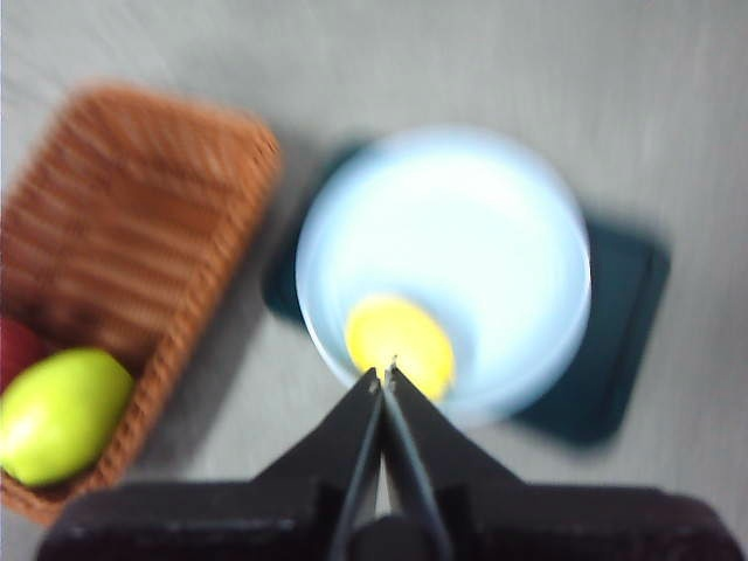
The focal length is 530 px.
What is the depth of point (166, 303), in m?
0.409
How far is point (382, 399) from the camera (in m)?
0.111
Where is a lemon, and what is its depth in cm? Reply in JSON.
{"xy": [400, 345], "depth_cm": 32.1}
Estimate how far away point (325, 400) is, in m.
0.377
